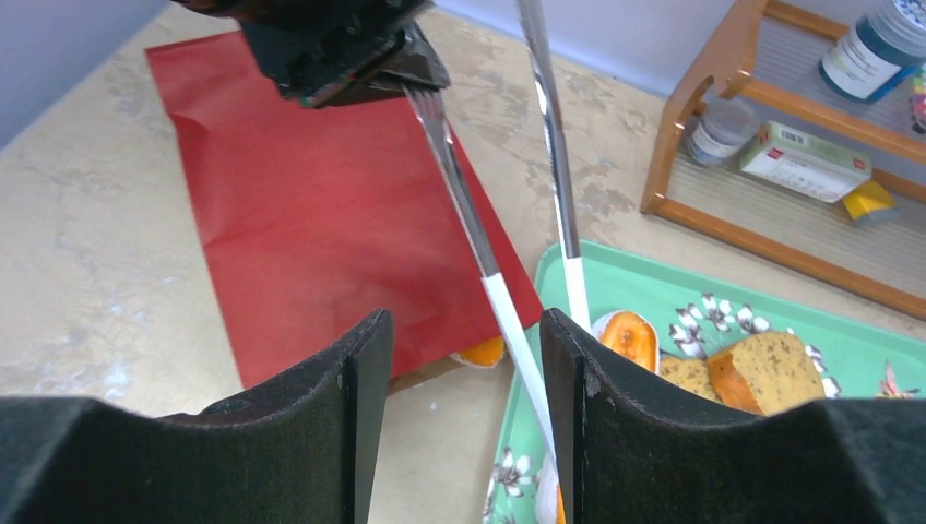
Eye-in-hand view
Determine if the end effector, advanced 40 centimeters along its pointing direction, would still be short of the tray near <702, 311>. Write 1 for yes and 0 for no. -> 0
how much do we shift the wrist sideways to center the fingers on the loaf near <763, 373> -> 26.1 centimeters to the right
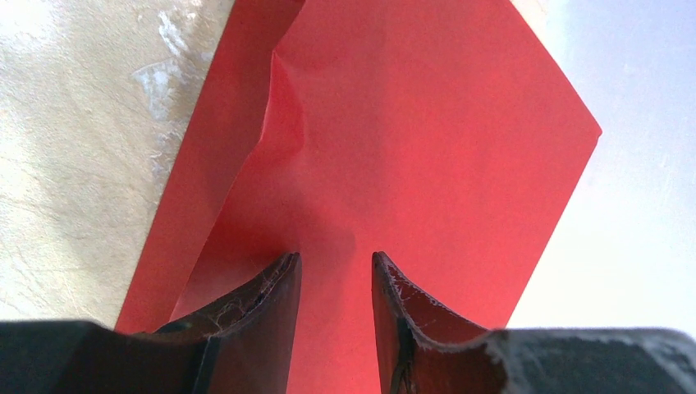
Determine if the end effector, advanced 2 centimeters along its pointing direction, would still be short of the creased red paper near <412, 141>. Write 1 for yes and 0 for no. -> 1
how much do we shift the wrist sideways to center the fingers on the creased red paper -> 3.6 centimeters to the right
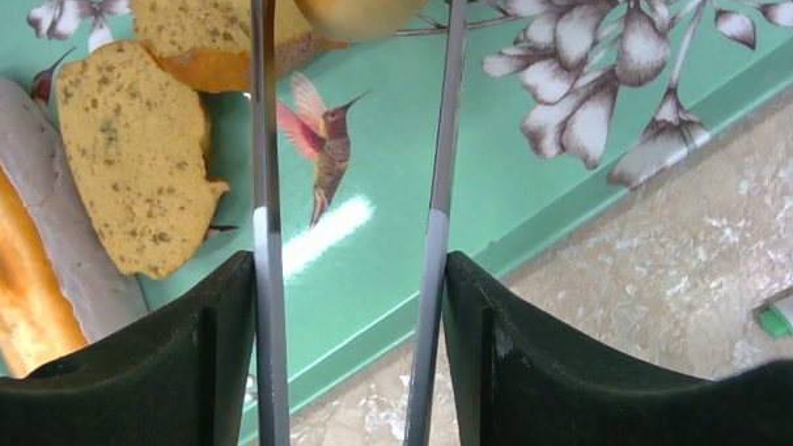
Determine if the end effector, advanced 10 centimeters along its pointing direction, would still be short of the pale bun near <58, 300>. Write 1 for yes and 0 for no. -> 0
how much do we shift the wrist sideways to center the fingers on the loaf near <135, 120> -> 9.9 centimeters to the left
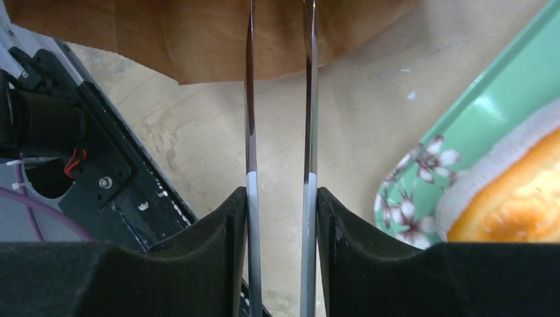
Determine if the end effector, advanced 23 centimeters along its pointing direction, would still be short of the green floral tray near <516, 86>. Write 1 for yes and 0 for no. -> 0
how much do we shift the wrist sideways to center the fingers on the green floral tray -> 17.6 centimeters to the right
